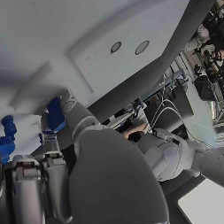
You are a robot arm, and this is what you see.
Can you estimate how far the spot at pixel <172, 221> is from the spot at pixel <68, 54>? Answer in inches. Digits only.
90.0
How far away from the viewer does the spot at pixel <83, 55> sit? Answer in inches. Digits only.
3.9
what depth is the spot at pixel <160, 89> at
Answer in inches. Digits only.
51.1
Estimate depth: the spot at pixel <117, 57>. Answer in inches. Digits only.
5.5
What's the 3D distance the spot at pixel <132, 117> to the spot at pixel <117, 57>? Answer in inches. Digits only.
59.4
What is the distance between the camera and the spot at pixel <132, 117>? Answer in inches. Digits only.
63.8
Which is farther away in this picture, the spot at pixel <172, 221> or the spot at pixel <68, 54>?
spot at pixel <172, 221>
